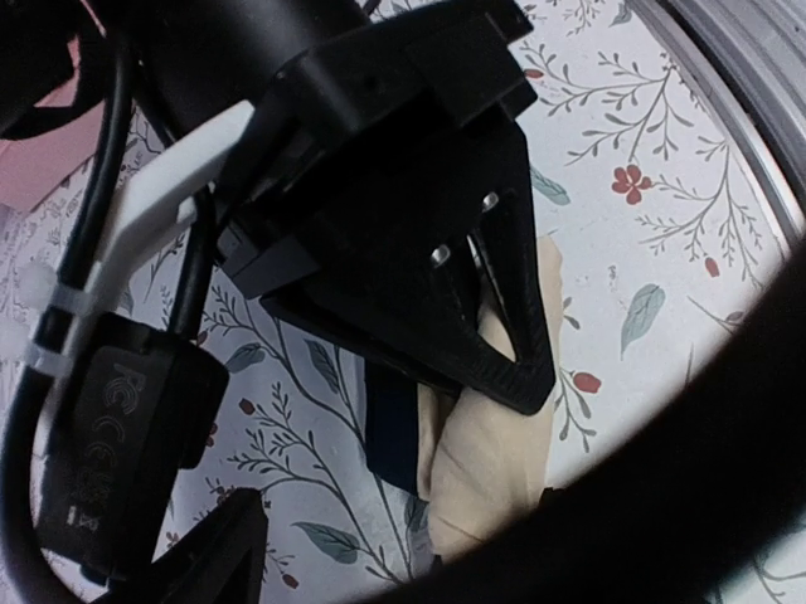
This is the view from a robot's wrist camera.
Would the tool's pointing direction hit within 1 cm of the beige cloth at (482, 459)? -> Nope.
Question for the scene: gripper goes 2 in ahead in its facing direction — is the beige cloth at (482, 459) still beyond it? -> Nope.
